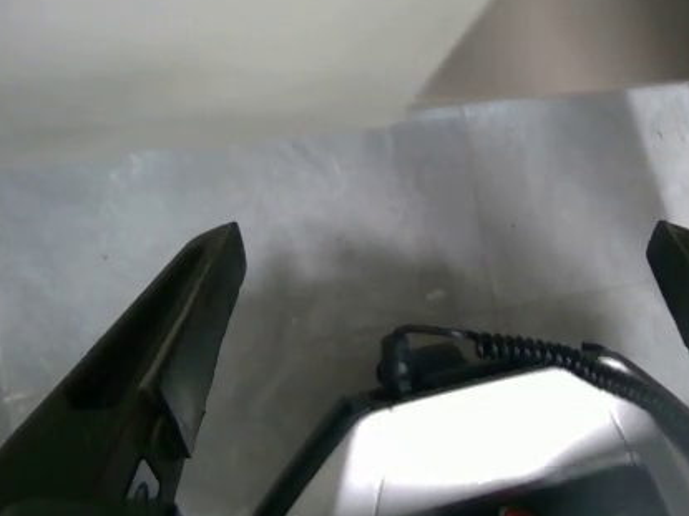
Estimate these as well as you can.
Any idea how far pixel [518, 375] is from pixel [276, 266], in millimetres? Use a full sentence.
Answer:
As the crow flies, pixel [518, 375] to pixel [276, 266] is 325 millimetres.
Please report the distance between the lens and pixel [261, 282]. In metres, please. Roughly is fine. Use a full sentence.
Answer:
In camera coordinates, pixel [261, 282] has a depth of 0.65 metres.
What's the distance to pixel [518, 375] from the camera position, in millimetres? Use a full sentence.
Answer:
From the viewpoint of this photo, pixel [518, 375] is 431 millimetres away.
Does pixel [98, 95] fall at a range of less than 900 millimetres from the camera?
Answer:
Yes
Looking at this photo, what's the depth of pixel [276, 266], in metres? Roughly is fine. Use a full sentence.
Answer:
The camera sees pixel [276, 266] at a depth of 0.65 metres.
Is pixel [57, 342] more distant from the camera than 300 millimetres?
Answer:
Yes
